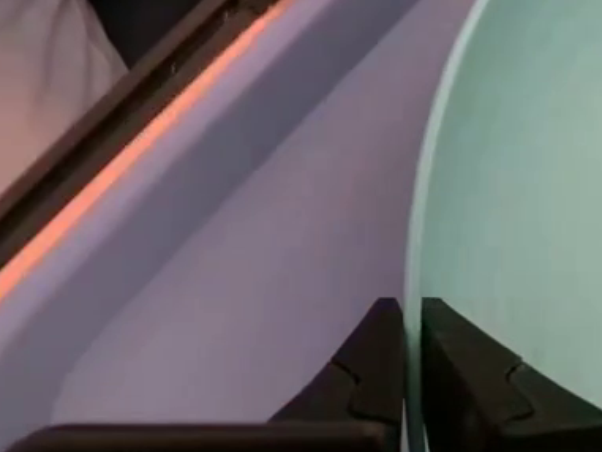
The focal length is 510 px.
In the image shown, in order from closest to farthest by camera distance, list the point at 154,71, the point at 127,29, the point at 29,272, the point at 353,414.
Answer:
the point at 353,414 → the point at 29,272 → the point at 154,71 → the point at 127,29

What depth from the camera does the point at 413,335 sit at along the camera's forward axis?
87mm

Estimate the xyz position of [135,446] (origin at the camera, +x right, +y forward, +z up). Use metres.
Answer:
(-0.011, 0.036, -0.015)

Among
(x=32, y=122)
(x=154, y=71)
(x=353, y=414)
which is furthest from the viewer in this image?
(x=32, y=122)

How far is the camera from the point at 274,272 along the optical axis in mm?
154

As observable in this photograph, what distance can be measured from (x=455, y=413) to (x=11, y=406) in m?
0.134

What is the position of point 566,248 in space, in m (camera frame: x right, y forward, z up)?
(0.063, 0.115, -0.005)

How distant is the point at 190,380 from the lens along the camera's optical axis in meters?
0.152

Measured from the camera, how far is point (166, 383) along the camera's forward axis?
0.501 feet

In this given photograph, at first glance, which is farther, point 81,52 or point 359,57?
point 81,52

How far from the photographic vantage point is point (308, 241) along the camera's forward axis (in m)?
0.154

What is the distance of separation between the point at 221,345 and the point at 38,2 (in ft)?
1.238

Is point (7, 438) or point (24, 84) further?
point (24, 84)

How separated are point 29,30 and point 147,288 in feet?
1.108

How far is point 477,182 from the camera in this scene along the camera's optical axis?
0.112 metres

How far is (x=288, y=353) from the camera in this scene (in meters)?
0.149

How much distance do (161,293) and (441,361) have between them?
4.07 inches

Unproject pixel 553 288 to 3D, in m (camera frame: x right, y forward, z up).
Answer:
(0.059, 0.114, -0.015)

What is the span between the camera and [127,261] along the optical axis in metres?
0.149

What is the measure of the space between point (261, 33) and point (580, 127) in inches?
3.42

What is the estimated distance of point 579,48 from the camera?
11.5 cm

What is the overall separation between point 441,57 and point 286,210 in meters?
0.068

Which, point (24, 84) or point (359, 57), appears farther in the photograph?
point (24, 84)
